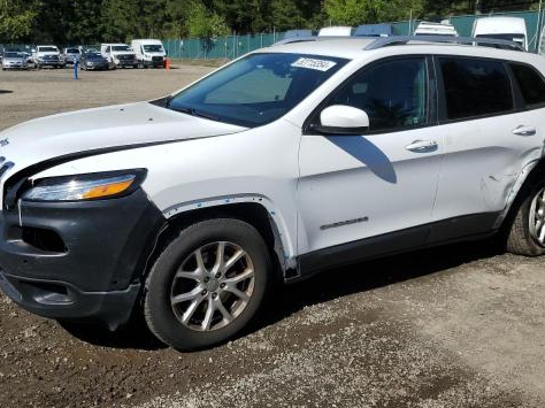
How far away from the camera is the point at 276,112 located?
3827 millimetres

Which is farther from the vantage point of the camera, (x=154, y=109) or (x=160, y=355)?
(x=154, y=109)

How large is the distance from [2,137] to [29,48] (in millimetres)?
67170

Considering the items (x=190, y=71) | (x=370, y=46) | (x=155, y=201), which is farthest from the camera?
(x=190, y=71)

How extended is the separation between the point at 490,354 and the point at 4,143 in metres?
3.15

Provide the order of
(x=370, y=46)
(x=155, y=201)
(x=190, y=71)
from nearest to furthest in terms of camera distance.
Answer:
(x=155, y=201), (x=370, y=46), (x=190, y=71)

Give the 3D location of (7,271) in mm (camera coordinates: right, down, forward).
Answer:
(-1409, 360, 3339)

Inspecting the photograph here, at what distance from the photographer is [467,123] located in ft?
14.6

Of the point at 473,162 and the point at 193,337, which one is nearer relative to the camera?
the point at 193,337

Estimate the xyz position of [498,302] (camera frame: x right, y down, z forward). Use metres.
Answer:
(1.59, 0.69, 4.36)

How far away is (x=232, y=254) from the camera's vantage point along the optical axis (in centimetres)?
361

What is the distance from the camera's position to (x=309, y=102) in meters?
3.79

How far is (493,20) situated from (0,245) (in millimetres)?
23193

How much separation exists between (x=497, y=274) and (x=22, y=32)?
80195 millimetres

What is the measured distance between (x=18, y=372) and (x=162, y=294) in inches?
35.0

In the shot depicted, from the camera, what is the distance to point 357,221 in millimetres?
3999

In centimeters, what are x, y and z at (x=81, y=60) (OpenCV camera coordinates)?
(-1506, -1132, 4897)

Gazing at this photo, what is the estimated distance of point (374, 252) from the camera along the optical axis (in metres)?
4.15

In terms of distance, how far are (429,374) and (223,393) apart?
1.14 metres

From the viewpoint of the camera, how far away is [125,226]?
3198 mm

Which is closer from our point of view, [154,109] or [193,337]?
[193,337]

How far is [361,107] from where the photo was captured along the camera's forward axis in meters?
4.01

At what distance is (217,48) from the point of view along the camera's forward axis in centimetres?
6409
